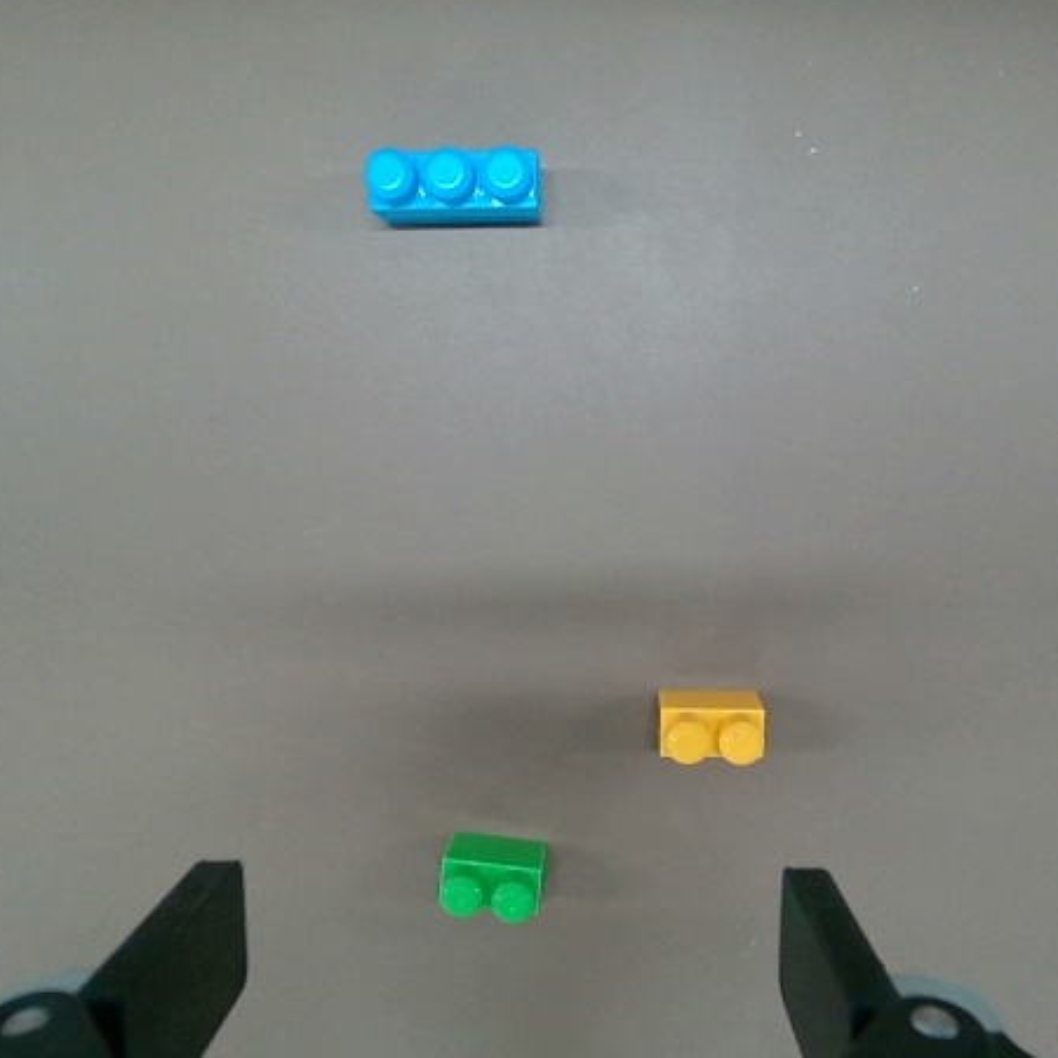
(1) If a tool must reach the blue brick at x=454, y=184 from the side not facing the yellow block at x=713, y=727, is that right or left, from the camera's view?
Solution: left
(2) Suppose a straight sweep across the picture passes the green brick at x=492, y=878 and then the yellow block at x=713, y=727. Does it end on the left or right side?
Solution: right
